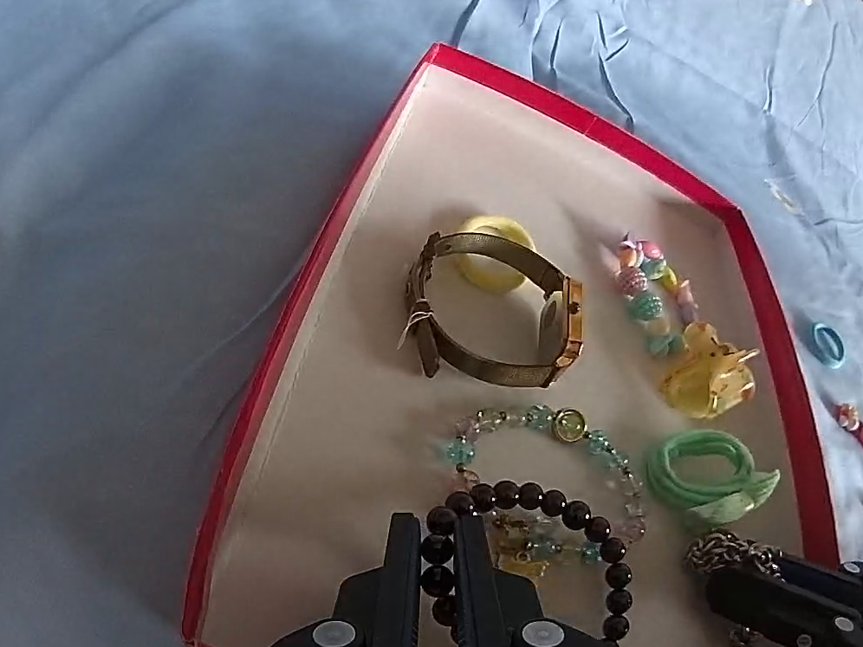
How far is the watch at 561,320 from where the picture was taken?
172 millimetres.
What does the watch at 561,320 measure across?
57 millimetres.
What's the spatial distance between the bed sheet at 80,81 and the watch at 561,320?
276 millimetres.
